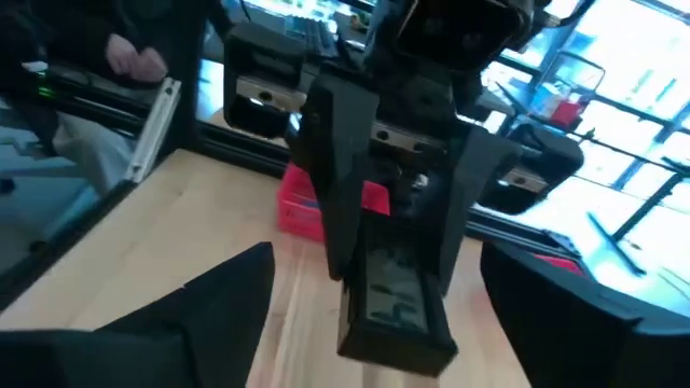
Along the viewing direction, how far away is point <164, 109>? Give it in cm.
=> 48.3 cm.
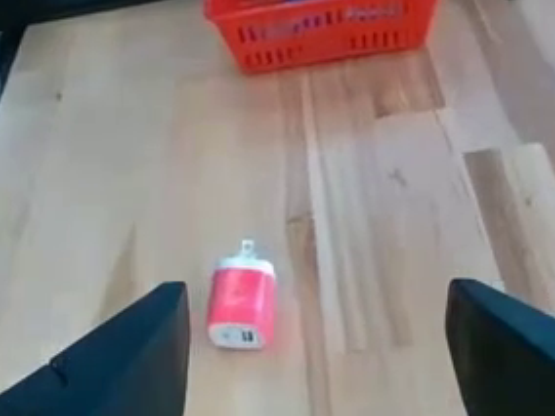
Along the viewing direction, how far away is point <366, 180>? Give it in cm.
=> 36.3 cm.
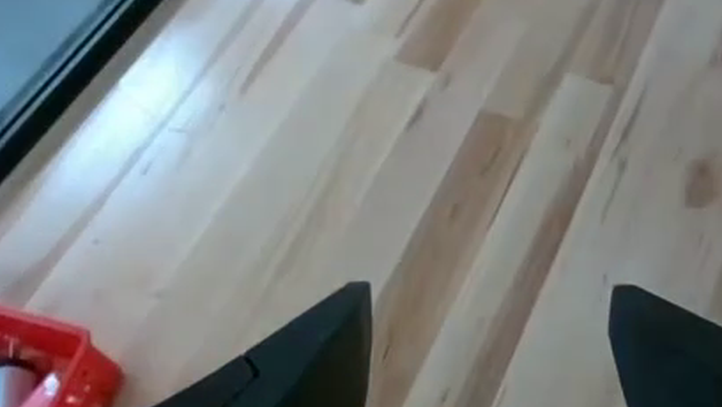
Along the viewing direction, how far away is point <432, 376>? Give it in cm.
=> 32.1 cm.
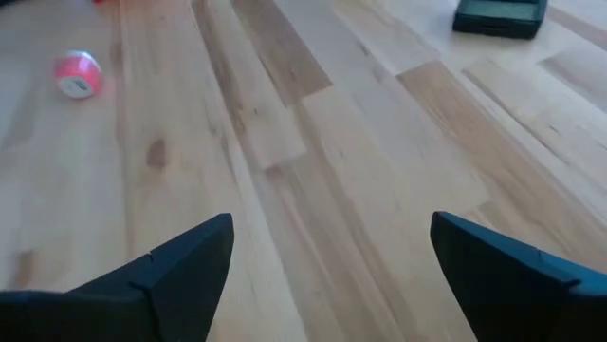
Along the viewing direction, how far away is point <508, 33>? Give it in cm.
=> 24.0 cm.
